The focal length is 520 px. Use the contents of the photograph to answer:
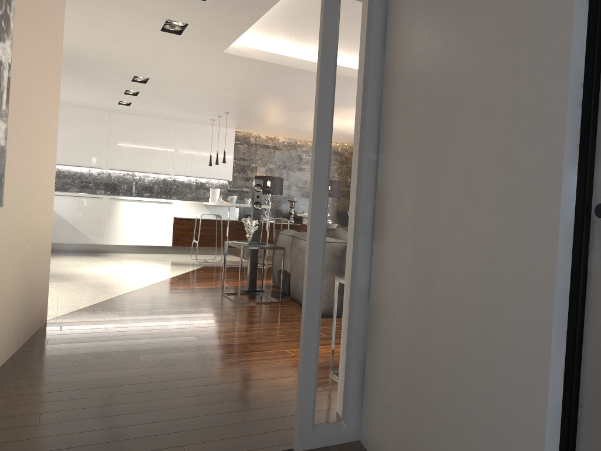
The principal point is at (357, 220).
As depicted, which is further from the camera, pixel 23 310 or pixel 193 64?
pixel 193 64

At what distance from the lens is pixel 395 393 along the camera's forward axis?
5.96ft

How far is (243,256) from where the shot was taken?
397 inches

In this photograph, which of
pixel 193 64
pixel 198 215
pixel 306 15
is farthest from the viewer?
pixel 198 215

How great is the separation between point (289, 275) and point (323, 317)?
3557mm

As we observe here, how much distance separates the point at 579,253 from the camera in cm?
108

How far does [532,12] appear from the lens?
122 centimetres

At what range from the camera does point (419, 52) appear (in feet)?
5.88

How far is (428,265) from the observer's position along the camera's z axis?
1638mm

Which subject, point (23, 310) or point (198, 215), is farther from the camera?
point (198, 215)

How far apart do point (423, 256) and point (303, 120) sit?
7.51m

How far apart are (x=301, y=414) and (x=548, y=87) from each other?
4.91 feet

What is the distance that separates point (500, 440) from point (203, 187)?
986cm

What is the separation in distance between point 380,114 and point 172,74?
498cm

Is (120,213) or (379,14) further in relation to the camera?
(120,213)

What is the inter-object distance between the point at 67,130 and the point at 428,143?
9.00 m

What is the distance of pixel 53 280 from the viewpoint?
18.5ft

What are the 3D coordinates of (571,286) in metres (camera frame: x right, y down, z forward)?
(0.46, 0.14, 1.10)

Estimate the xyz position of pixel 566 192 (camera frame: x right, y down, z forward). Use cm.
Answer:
(44, -6, 109)

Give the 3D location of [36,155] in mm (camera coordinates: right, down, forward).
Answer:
(-2015, -409, 3246)

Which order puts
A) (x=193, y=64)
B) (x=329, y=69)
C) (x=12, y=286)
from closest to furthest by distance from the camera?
(x=329, y=69)
(x=12, y=286)
(x=193, y=64)

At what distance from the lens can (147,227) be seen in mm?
9268

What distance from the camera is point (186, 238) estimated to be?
379 inches
